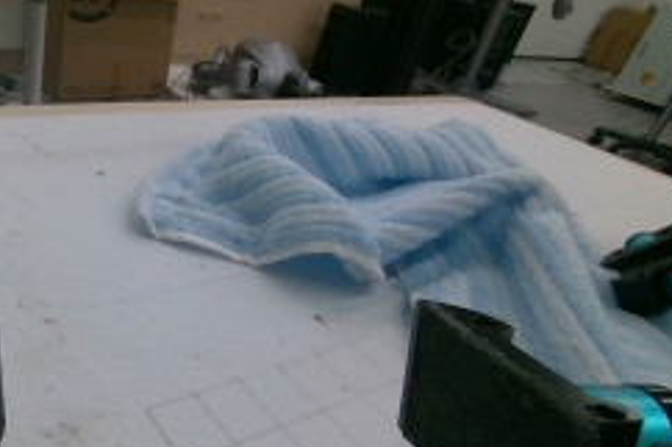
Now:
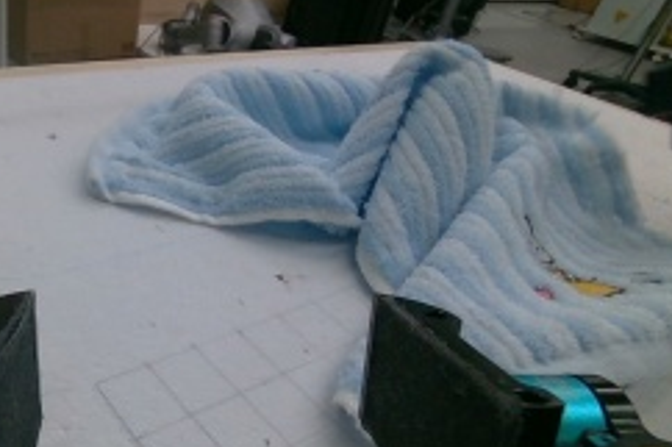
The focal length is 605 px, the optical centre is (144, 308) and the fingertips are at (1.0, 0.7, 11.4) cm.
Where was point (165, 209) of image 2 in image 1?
[208, 248]
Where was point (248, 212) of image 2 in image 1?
[281, 249]
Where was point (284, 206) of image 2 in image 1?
[311, 239]
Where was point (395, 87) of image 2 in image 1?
[428, 139]
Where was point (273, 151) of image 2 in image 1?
[305, 188]
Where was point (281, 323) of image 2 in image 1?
[320, 362]
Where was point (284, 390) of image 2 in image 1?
[324, 425]
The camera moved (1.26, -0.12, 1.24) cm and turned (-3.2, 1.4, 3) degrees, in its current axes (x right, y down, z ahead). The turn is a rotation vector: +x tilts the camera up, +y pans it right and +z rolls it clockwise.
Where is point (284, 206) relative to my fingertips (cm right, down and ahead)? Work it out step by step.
In image 1: (311, 239)
Lens distortion: small
Without the rotation = (311, 239) rotated by (3.2, -1.4, -3) degrees = (292, 197)
Parallax in y = 197 - 206 = -9 px, too small to triangulate
Estimated depth ~ 26.6 cm
Right of the camera = (x - centre x) * depth / focal length = (284 - 144) * 26.6 / 605 = 6.2 cm
Down from the camera = (y - centre y) * depth / focal length = (206 - 308) * 26.6 / 605 = -4.5 cm
From the fingertips = (right, down, depth) - fingertips = (6.2, -4.5, 26.6) - (1.0, 0.7, 11.4) = (5.2, -5.2, 15.2) cm
Between the fingers? no
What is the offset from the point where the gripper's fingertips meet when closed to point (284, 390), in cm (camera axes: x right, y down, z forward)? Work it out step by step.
In image 1: (324, 425)
Lens distortion: small
Without the rotation = (324, 425) rotated by (3.2, -1.4, -3) degrees = (311, 381)
Parallax in x = 311 - 284 = 27 px
Pixels from centre = 311 - 144 = 167 px
Depth = (focal length * move right - pixels from centre * move ahead) / parallax = (605 * 1.26 - 167 * 1.24) / 27 = (762.3 - 207.08) / 27 = 555.22 / 27 = 20.6 cm
Right of the camera = (x - centre x) * depth / focal length = (284 - 144) * 20.6 / 605 = 4.8 cm
Down from the camera = (y - centre y) * depth / focal length = (390 - 308) * 20.6 / 605 = 2.8 cm
From the fingertips = (right, down, depth) - fingertips = (4.8, 2.8, 20.6) - (1.0, 0.7, 11.4) = (3.8, 2.1, 9.2) cm
Between the fingers? no
